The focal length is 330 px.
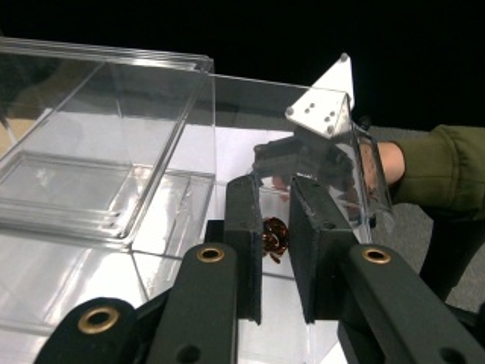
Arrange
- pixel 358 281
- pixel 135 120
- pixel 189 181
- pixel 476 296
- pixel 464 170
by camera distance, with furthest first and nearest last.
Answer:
pixel 476 296
pixel 464 170
pixel 189 181
pixel 135 120
pixel 358 281

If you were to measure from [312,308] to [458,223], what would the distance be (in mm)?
462

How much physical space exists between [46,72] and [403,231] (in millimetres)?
1230

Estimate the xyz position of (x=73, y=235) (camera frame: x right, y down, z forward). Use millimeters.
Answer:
(-60, 19, 116)

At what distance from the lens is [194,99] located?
0.18m

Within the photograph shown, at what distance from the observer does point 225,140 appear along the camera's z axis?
27.7 cm

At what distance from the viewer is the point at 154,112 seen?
24.1cm

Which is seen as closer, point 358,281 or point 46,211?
point 358,281

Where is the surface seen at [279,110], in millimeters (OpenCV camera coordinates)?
(27, -53, 243)

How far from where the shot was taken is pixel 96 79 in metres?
0.22

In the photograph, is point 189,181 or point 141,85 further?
point 189,181

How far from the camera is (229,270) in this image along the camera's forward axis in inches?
2.60

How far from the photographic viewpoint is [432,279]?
1.816ft

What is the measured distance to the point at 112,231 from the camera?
0.387 feet

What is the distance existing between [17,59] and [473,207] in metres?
0.43

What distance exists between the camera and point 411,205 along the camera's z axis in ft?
4.18

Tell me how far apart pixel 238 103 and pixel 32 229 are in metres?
0.16

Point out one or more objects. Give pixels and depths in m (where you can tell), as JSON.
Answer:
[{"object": "clear box", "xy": [75, 152]}, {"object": "green sleeve", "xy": [483, 167], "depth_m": 0.333}]
